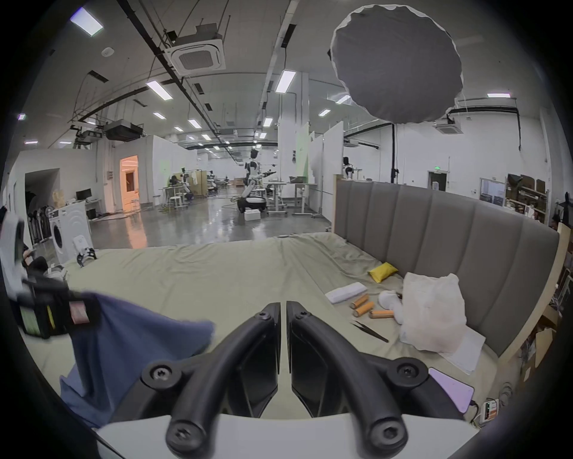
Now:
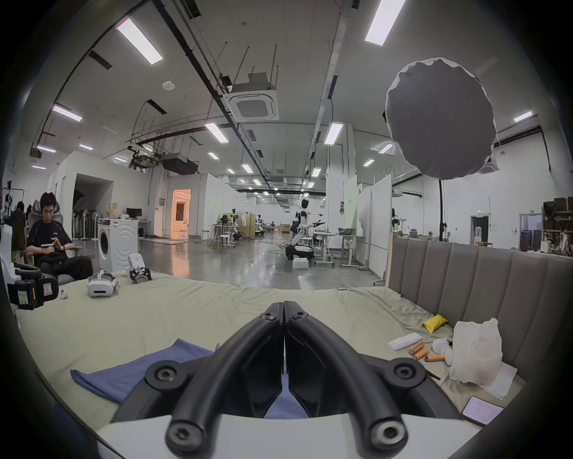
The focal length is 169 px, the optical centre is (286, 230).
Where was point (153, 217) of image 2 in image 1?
[103, 193]
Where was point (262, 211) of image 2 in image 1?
[215, 166]
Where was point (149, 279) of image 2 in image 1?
[95, 258]
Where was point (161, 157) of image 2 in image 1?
[104, 128]
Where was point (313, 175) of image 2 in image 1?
[265, 125]
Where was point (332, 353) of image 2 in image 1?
on the gripper
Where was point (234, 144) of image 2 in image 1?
[180, 100]
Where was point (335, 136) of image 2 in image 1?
[287, 84]
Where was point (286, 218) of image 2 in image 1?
[239, 172]
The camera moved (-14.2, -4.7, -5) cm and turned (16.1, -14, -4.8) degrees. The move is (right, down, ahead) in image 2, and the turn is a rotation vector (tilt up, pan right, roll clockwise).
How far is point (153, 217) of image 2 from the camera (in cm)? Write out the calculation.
Match in image 1: (103, 193)
Lens distortion: too large to triangulate
Depth ~ 580.9 cm
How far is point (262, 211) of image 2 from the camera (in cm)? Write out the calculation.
Match in image 1: (215, 166)
Lens distortion: too large to triangulate
Depth ~ 742.0 cm
